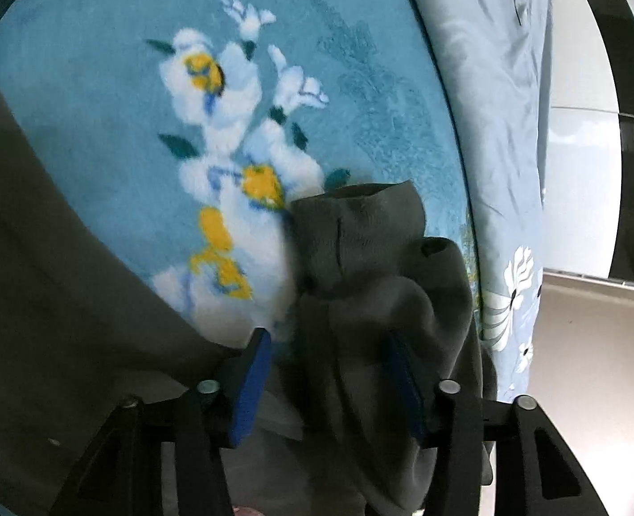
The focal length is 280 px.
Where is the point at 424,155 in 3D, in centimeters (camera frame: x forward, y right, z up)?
(20.1, 8.7, 8.4)

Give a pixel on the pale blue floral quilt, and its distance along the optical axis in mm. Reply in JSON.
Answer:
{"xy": [498, 92], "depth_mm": 250}

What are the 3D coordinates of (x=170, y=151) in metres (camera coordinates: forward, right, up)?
(0.085, -0.054, 0.039)

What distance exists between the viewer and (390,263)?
14.0 centimetres

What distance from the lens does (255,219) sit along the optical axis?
4.51 inches

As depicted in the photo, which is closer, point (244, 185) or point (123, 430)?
point (123, 430)

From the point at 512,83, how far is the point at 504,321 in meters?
0.405

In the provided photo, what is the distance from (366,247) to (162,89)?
11.5 cm

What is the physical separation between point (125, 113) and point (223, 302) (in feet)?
0.277

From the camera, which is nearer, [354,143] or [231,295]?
[231,295]

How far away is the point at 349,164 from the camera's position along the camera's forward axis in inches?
5.79

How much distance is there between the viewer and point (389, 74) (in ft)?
0.539

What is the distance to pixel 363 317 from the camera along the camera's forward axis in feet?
0.376

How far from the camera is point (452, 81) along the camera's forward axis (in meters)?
0.228

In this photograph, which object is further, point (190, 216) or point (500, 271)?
point (500, 271)

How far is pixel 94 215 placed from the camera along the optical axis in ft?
0.224

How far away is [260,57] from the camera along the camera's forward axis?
10.1 cm

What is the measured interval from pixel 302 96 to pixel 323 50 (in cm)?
4.0
